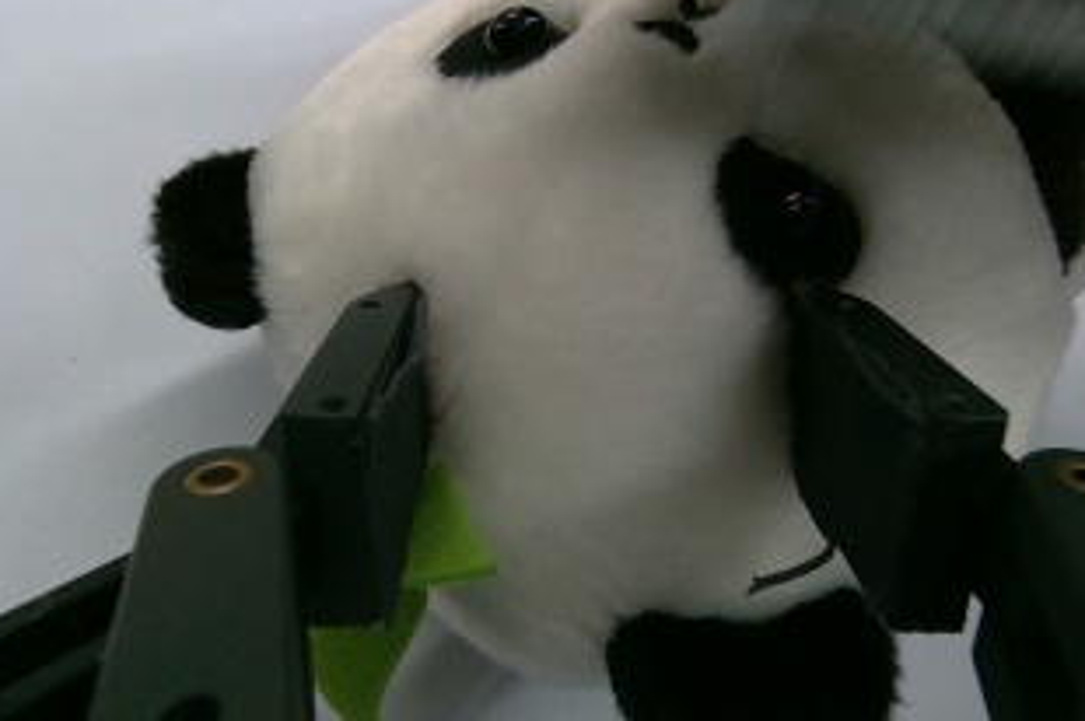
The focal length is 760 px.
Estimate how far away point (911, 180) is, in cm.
9.2
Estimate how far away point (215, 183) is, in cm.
12.0
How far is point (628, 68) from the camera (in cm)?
10.2
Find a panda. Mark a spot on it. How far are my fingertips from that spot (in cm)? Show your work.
Where the fingertips would meet: pixel (604, 352), depth ~ 11.4 cm
Panda: pixel (603, 155), depth ~ 10.0 cm
Ahead = object depth - fingertip depth = 10.0 - 11.4 = -1.4 cm
Right of the fingertips ~ -0.1 cm
Down from the fingertips ~ -2.7 cm
Distance = sqrt(ahead**2 + right**2 + down**2) = sqrt((-1.4)**2 + (-0.1)**2 + (-2.7)**2) = 3.0 cm
